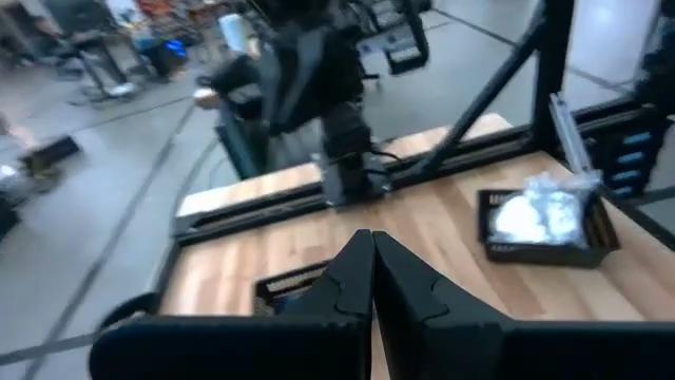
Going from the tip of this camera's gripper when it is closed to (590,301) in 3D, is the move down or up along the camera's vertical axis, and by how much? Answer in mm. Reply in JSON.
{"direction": "down", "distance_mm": 111}

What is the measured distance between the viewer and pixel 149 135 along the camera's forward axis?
4.062m

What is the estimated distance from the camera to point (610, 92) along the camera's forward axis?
2419mm

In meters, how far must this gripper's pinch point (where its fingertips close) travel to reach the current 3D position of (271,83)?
0.190

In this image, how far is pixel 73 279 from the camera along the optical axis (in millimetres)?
2174

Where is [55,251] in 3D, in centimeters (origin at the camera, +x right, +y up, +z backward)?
(-210.3, -43.4, -249.7)

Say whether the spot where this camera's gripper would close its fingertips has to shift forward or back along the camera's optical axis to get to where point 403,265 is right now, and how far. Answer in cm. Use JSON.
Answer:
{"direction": "back", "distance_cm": 3.0}

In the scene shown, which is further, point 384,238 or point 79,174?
point 79,174

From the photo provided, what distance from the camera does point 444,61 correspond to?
144.38 inches

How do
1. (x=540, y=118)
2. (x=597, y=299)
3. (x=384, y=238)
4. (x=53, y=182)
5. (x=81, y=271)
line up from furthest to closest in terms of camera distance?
(x=53, y=182) → (x=81, y=271) → (x=540, y=118) → (x=597, y=299) → (x=384, y=238)

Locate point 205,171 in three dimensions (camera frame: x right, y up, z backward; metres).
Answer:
(-1.169, 0.186, -2.961)

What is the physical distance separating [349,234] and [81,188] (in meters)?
3.696

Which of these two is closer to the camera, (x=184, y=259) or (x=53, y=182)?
(x=184, y=259)

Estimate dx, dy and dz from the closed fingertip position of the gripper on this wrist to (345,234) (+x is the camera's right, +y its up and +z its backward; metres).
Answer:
(0.000, -0.054, -0.491)

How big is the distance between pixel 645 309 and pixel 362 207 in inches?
16.48

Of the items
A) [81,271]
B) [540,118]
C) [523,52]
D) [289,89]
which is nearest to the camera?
[289,89]

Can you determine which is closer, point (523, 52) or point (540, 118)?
point (523, 52)

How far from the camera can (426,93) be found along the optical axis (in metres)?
3.141

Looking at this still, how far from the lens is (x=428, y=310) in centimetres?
6.0

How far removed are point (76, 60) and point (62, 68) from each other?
26.5 cm

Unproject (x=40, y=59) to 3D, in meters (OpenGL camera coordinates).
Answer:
(-4.500, 2.004, -5.085)

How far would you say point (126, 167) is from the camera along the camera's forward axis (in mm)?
3470

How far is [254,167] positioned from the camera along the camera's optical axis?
2.027 m

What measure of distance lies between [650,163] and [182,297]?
933mm

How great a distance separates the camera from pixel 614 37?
308.0 centimetres

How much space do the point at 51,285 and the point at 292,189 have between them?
236.5 centimetres

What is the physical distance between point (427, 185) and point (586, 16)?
4.361 metres
